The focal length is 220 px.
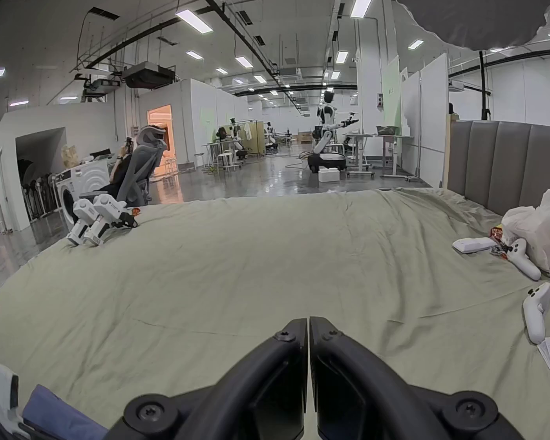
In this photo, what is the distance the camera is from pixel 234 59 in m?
6.19

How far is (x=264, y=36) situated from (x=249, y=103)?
2.37m

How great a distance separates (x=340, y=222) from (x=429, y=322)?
0.43 meters

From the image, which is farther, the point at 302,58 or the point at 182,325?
the point at 302,58

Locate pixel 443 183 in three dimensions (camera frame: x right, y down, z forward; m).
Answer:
(0.848, -0.194, 0.900)

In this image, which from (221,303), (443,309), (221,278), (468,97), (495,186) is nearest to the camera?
(443,309)

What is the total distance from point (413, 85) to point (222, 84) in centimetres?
621.8

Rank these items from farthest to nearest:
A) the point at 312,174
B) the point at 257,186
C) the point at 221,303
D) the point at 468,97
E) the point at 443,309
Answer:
the point at 468,97, the point at 312,174, the point at 257,186, the point at 221,303, the point at 443,309

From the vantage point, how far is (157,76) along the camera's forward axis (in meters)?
5.46

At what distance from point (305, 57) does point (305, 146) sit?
325.3cm

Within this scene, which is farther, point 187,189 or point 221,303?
point 187,189

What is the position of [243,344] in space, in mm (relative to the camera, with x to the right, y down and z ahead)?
(-52, 178, 292)

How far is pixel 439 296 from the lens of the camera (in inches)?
11.84

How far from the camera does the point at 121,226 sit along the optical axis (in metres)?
0.88

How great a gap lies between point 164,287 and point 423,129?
11.447 feet

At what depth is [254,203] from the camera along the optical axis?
939 mm

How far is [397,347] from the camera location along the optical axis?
0.24m

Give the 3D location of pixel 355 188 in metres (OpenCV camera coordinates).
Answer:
(1.094, -0.432, 2.897)

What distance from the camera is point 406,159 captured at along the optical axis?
3420 millimetres

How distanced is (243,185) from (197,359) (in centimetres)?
373.5

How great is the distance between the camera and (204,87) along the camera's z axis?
6.25 metres

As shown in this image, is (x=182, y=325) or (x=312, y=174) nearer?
(x=182, y=325)

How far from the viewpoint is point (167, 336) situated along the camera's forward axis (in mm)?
310
